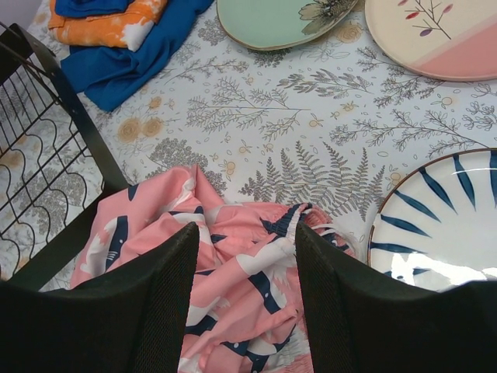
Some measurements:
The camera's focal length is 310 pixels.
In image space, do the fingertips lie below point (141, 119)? Yes.
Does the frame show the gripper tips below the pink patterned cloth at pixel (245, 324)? No.
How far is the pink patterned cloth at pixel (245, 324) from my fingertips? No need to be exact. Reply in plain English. Close to 137mm.
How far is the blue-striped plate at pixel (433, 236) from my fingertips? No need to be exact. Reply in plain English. Close to 208mm.
